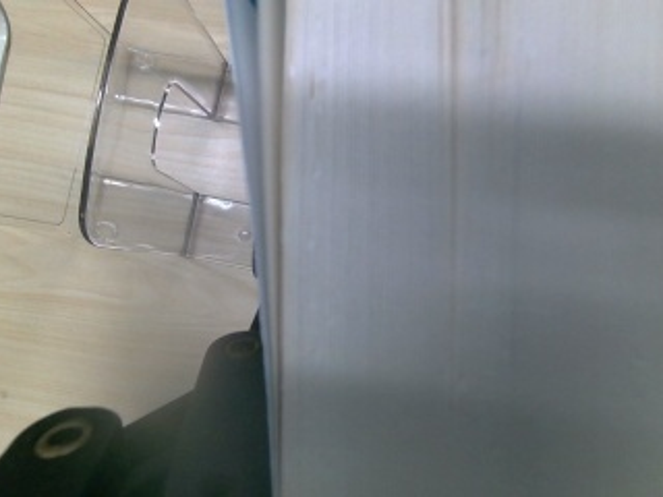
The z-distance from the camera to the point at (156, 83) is 32.8 cm.
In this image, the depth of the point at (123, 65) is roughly 33.1 cm.
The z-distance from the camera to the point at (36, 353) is 32.8 cm.
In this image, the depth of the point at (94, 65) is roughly 33.4 cm.
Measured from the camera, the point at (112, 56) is 33.2 cm away.
